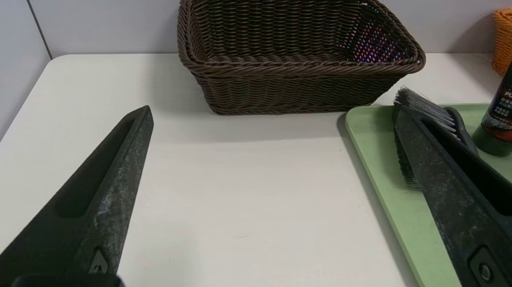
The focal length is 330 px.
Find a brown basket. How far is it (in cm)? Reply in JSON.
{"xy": [299, 46], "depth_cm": 54.1}
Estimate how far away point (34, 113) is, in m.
0.425
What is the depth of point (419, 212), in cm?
34.1
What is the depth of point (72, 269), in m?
0.062
